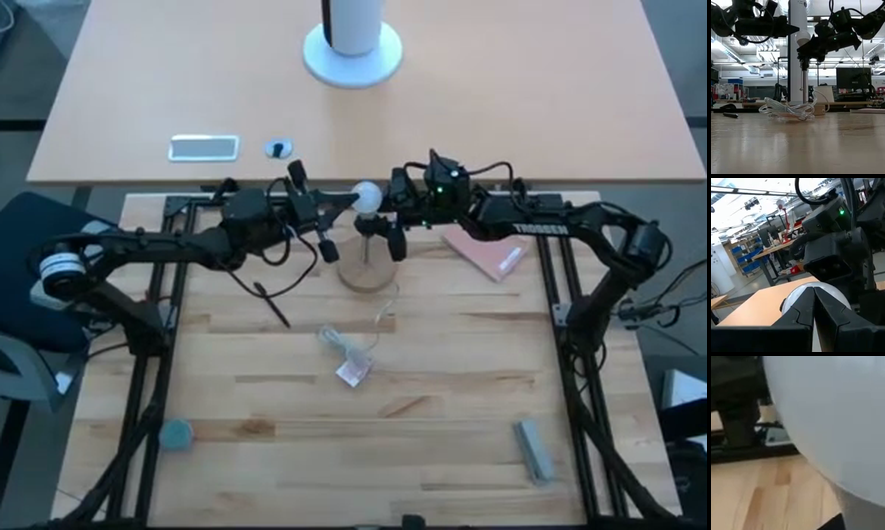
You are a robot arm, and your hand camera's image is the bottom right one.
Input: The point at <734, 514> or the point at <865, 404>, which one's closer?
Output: The point at <865, 404>
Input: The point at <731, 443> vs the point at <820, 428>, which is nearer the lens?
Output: The point at <820, 428>
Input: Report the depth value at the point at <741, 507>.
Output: 48.9 centimeters
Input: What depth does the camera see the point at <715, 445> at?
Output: 60.1 centimeters
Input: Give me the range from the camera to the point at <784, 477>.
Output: 52.4 centimeters
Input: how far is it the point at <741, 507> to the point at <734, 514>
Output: 1.4 centimeters
